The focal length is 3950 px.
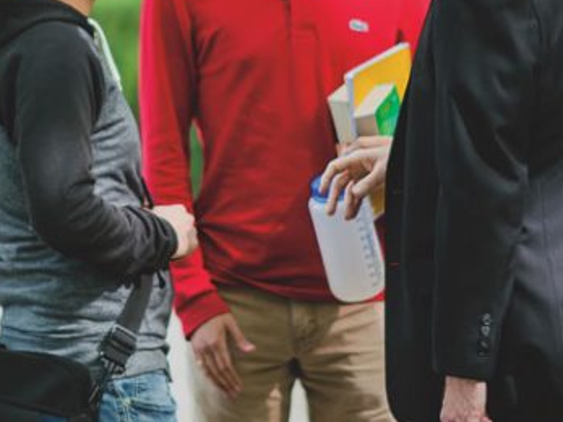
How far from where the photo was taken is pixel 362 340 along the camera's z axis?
8082 millimetres

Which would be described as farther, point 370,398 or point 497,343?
point 370,398

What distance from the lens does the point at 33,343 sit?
6.58 metres

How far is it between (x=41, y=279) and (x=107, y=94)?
0.33 meters

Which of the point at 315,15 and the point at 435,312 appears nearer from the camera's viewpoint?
the point at 435,312

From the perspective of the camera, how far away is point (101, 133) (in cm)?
666

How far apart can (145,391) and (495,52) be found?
83 centimetres

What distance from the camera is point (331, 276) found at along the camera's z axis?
25.3 feet

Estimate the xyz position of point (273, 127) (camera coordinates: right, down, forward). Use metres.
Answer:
(-0.02, -0.17, 7.84)

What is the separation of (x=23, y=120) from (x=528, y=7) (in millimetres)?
859

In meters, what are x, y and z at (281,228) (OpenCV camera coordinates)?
(0.00, 0.03, 7.91)

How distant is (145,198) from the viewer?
6950 mm

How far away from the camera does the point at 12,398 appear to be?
631 cm

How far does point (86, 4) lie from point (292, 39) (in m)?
1.13

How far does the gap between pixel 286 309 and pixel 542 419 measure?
4.43 feet

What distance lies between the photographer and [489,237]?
6406mm

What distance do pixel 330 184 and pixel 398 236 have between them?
0.53 m

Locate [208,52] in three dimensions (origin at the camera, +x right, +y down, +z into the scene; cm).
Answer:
(-15, -32, 791)

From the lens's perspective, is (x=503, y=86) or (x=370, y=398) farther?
(x=370, y=398)

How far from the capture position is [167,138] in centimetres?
793

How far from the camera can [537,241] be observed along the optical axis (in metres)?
6.58
